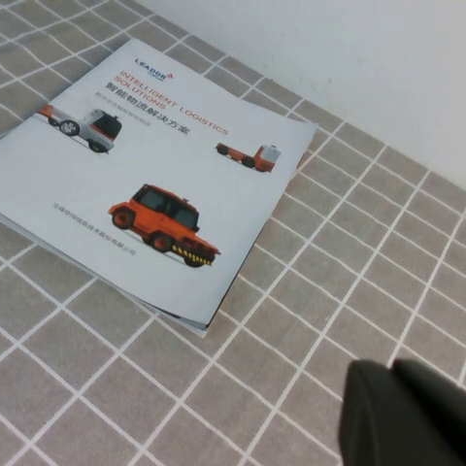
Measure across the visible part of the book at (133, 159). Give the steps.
Real span ~ 21.2 cm
Edge pixels: (41, 108), (259, 231)
Span in the image = sqrt((259 - 41)**2 + (231 - 108)**2) = 250 px
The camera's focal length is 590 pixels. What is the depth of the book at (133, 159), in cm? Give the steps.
Distance = focal length * real span / span in the image = 590 * 21.2 / 250 = 50.0 cm
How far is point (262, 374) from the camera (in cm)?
39.0
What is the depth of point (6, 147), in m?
0.464
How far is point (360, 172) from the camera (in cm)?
57.2
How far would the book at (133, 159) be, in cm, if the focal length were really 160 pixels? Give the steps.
Distance = focal length * real span / span in the image = 160 * 21.2 / 250 = 13.6 cm
